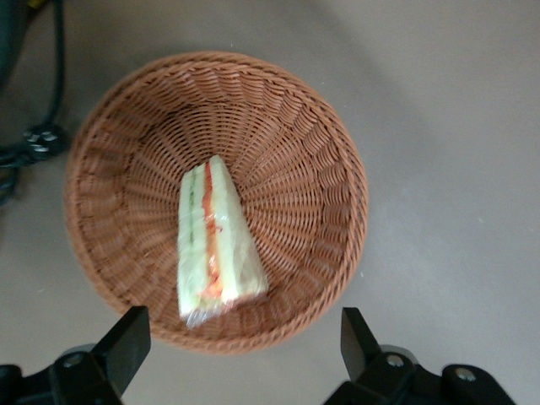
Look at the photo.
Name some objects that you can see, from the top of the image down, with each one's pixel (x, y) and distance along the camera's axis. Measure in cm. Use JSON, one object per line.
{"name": "brown wicker basket", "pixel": [298, 173], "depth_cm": 34.1}
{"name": "wrapped sandwich", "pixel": [219, 267], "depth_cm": 25.7}

